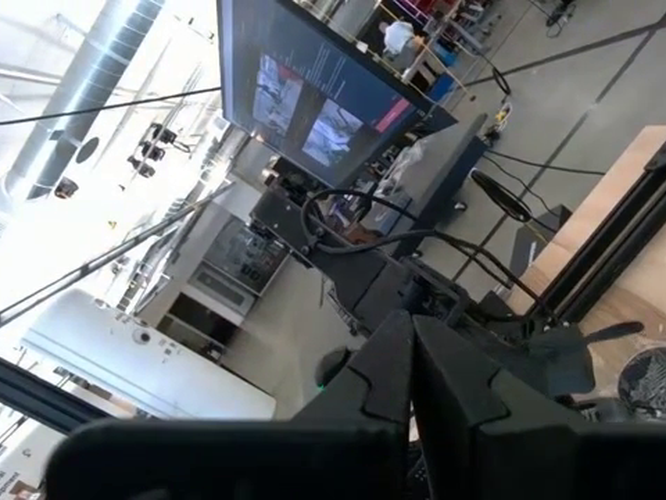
The estimated depth of the monitor at x=319, y=103 from the camera is 0.98 m.
The picture puts the spot at x=36, y=38 at a depth of 3.09 m.
The depth of the spot at x=373, y=315 is 0.38 m.
Between the spot at x=433, y=459 and the spot at x=188, y=125, the object deeper in the scene is the spot at x=188, y=125.
